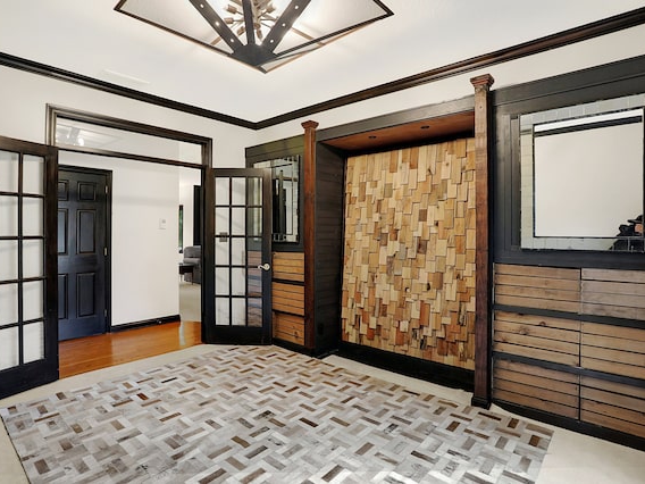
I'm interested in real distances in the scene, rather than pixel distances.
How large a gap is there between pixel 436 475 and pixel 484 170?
2.05m

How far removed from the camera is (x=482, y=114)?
2911 mm

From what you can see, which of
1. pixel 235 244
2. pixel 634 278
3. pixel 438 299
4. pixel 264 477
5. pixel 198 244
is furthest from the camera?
pixel 198 244

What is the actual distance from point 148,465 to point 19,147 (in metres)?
2.62

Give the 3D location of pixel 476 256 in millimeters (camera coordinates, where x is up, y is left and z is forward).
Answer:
(-109, -1162, 2931)

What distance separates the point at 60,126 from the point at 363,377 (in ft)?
14.9

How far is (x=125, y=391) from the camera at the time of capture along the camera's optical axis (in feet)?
10.1

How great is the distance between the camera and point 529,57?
9.24ft

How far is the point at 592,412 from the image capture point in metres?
2.55

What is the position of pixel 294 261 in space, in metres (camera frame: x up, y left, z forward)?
(-0.22, 0.31, 4.27)

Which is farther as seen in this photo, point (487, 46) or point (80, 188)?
point (80, 188)

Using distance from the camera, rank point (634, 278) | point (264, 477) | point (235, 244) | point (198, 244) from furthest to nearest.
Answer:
point (198, 244), point (235, 244), point (634, 278), point (264, 477)

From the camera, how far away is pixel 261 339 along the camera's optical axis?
439 cm

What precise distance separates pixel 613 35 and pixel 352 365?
3311 millimetres

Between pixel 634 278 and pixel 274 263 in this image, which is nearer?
pixel 634 278

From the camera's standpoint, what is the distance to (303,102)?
13.3ft

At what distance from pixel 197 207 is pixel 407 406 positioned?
26.9ft

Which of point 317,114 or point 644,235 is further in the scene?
point 317,114

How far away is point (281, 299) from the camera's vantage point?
4.41 metres

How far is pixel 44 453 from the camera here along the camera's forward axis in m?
2.18

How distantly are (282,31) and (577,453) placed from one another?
3.07 meters

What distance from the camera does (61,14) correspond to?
2450 mm

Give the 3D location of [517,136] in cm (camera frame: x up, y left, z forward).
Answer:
(77, -142, 284)
